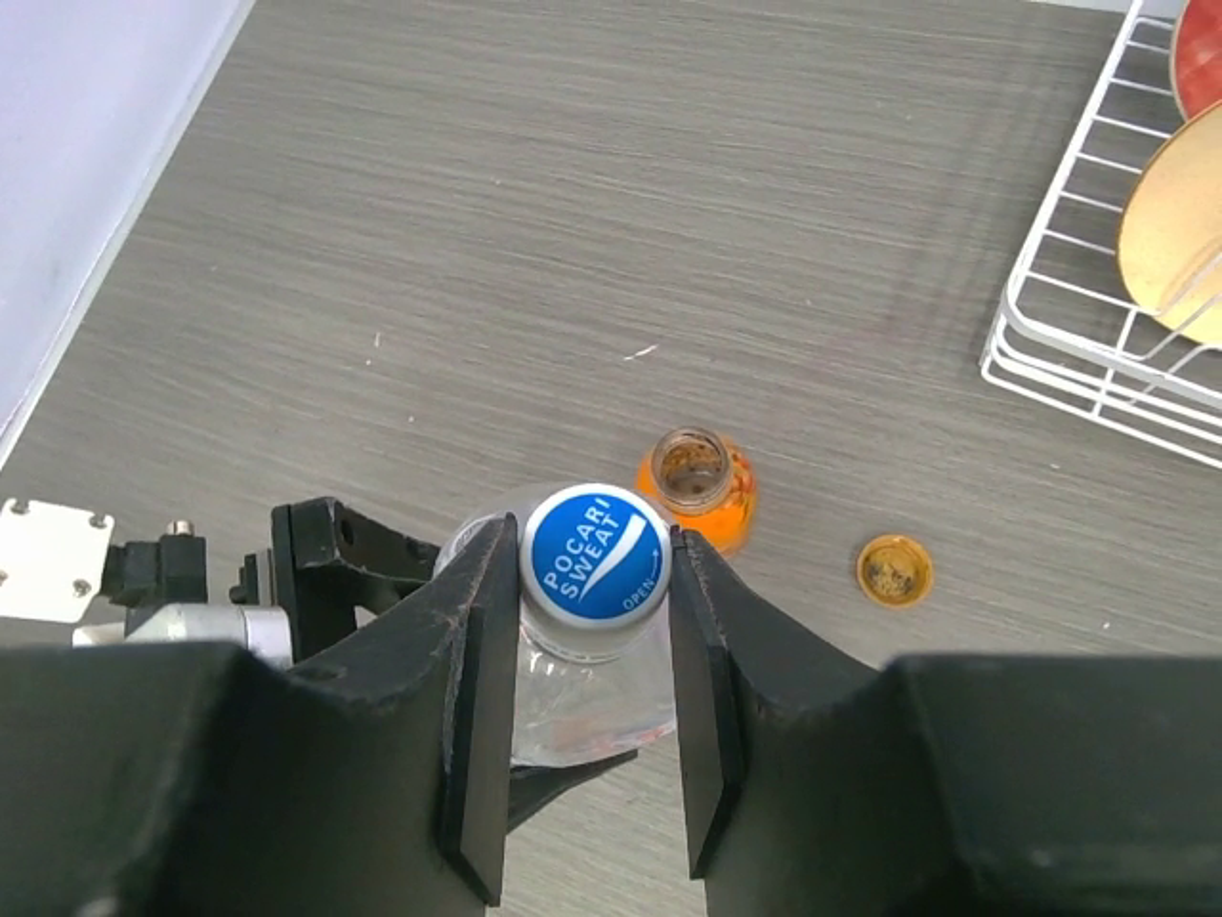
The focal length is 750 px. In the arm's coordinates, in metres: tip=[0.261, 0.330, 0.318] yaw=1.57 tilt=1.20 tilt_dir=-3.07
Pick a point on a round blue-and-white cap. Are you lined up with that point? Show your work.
Round blue-and-white cap: at (596, 543)
Where the gripper would land if lowered vertically: (599, 547)
Gap right in the image: about 0.001 m
Gap up in the image: about -0.002 m
Image right, in the arm's axes = (cos(yaw), sin(yaw)) = (cos(1.57), sin(1.57)) = (0.001, 1.000)
Image up, in the arm's axes = (-sin(yaw), cos(yaw)) = (-1.000, 0.001)
Move = gap right * image right + gap up * image up = 0.001 * (0.001, 1.000) + (-0.002) * (-1.000, 0.001) = (0.002, 0.001) m
Goal = tip + move = (0.261, 0.330) + (0.002, 0.001) = (0.263, 0.331) m
Length of the move = sqrt(0.002^2 + 0.001^2) = 0.002 m
Lined up (within 0.02 m)? 0.002 < 0.02, so yes
